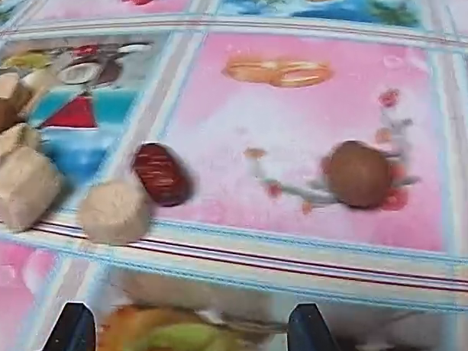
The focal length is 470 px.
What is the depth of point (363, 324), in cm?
14.2
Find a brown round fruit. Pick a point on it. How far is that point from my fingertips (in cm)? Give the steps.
Where the fingertips would meet: at (194, 321), depth ~ 12.9 cm
Brown round fruit: at (359, 173), depth ~ 16.0 cm
Ahead = object depth - fingertip depth = 16.0 - 12.9 = 3.1 cm
Right of the fingertips ~ 5.9 cm
Down from the fingertips ~ -4.3 cm
Straight-line distance = sqrt(ahead**2 + right**2 + down**2) = sqrt(3.1**2 + 5.9**2 + (-4.3)**2) = 7.9 cm
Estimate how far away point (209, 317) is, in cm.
15.4
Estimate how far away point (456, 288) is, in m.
0.142
